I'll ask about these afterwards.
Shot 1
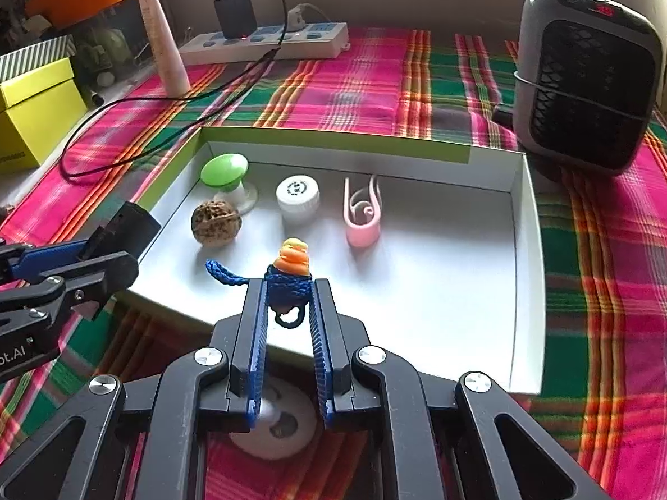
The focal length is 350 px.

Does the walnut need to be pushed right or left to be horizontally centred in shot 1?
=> right
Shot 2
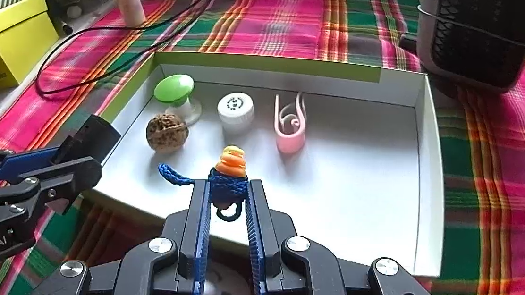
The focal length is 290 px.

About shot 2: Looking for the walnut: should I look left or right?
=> left
